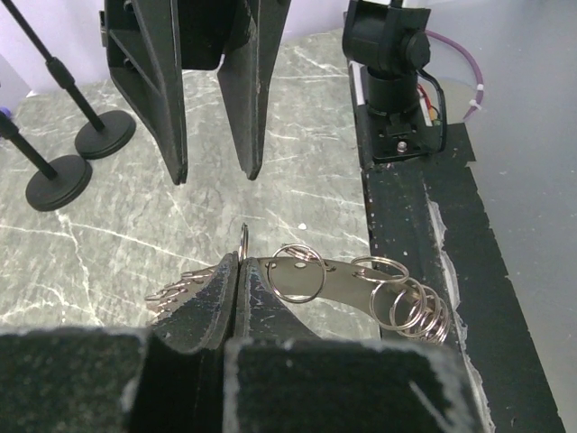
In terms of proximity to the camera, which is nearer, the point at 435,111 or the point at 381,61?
the point at 381,61

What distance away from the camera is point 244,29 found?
0.575 feet

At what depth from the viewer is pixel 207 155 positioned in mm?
568

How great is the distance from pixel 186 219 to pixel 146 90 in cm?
32.6

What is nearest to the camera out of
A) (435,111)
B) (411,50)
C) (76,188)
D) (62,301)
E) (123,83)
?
(123,83)

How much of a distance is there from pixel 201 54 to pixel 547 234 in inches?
14.26

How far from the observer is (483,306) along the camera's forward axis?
35.9cm

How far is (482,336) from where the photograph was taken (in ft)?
1.13

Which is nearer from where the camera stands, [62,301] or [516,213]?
[516,213]

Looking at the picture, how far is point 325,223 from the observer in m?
0.45

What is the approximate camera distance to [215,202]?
1.667 ft

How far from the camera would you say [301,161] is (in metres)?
0.52

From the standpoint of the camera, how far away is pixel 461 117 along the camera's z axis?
1.656ft

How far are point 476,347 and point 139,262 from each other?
0.38 metres

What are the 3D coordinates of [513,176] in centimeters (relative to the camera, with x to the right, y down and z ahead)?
(24.2, -4.3, 43.9)

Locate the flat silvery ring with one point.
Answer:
(337, 281)

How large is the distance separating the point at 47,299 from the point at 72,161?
0.25 meters

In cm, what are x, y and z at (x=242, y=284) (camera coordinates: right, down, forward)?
(-1.4, 2.0, 11.1)
